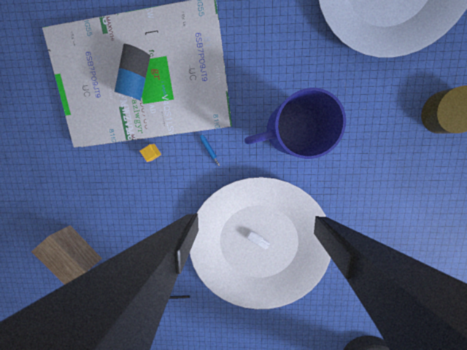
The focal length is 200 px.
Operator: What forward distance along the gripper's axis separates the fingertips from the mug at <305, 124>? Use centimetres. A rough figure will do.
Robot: 20 cm
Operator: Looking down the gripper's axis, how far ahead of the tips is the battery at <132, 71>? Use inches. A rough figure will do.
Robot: 6 in
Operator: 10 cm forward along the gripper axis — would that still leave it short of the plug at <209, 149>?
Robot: yep
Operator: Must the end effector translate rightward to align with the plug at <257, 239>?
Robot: yep
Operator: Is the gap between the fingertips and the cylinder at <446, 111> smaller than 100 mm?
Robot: nope
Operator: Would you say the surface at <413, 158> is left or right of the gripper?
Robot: right
